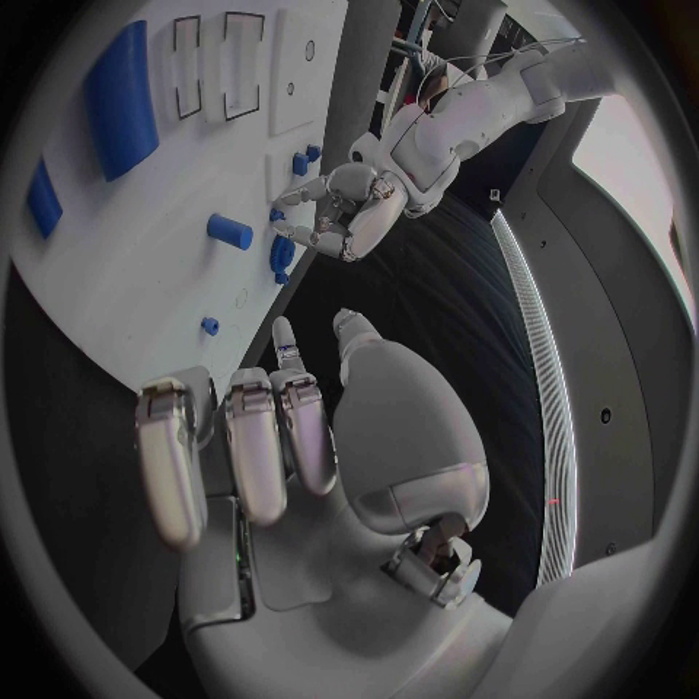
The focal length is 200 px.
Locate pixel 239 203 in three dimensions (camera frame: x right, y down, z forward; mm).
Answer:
(-103, -115, 156)

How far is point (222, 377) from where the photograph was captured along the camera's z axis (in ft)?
0.766

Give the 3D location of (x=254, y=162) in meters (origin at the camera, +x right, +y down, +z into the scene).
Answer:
(-0.090, -0.150, 0.150)

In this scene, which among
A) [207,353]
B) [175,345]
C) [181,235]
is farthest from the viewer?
[207,353]

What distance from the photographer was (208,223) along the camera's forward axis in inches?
4.89

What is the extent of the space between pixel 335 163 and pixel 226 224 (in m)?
0.415

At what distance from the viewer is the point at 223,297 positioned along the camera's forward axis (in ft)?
0.602

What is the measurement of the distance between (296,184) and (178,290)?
0.213 meters

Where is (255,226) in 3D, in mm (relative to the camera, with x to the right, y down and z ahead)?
(-104, -115, 199)

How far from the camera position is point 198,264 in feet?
0.426

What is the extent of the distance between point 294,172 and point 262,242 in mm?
88

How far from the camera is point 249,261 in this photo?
0.703 ft

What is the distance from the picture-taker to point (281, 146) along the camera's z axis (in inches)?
6.89

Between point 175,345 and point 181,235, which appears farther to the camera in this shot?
point 175,345

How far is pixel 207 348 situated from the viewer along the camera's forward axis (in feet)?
0.586

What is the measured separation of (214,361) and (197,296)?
0.277ft

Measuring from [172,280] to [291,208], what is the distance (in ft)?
0.725

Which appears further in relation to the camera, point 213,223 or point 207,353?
point 207,353

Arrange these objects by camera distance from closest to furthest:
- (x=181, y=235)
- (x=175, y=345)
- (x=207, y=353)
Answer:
(x=181, y=235) → (x=175, y=345) → (x=207, y=353)

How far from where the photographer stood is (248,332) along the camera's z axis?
0.277 meters

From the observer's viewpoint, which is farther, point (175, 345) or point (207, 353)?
point (207, 353)

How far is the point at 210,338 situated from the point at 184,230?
98mm

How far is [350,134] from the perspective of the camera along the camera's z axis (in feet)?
1.325
